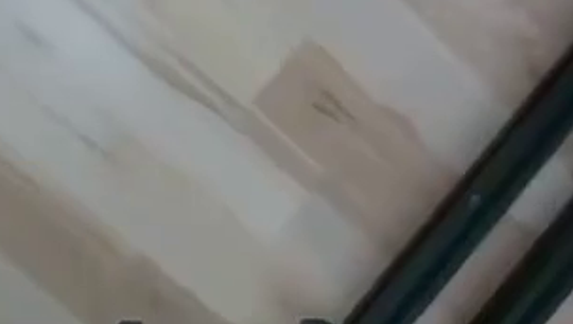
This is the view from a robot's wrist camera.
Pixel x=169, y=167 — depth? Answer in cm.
roughly 29.3 cm
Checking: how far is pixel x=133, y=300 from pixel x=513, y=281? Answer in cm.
roughly 19.6 cm
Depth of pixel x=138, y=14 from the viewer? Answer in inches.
roughly 11.4 in
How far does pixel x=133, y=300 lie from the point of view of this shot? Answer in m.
roughly 0.284 m
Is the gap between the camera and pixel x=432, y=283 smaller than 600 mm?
yes
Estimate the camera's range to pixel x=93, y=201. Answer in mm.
roughly 280 mm
